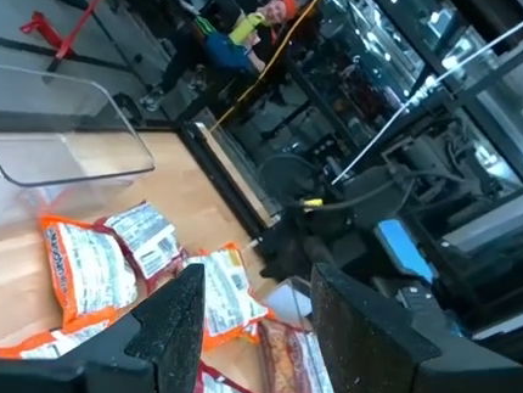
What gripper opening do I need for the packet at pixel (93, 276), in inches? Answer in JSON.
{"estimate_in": 3.1}
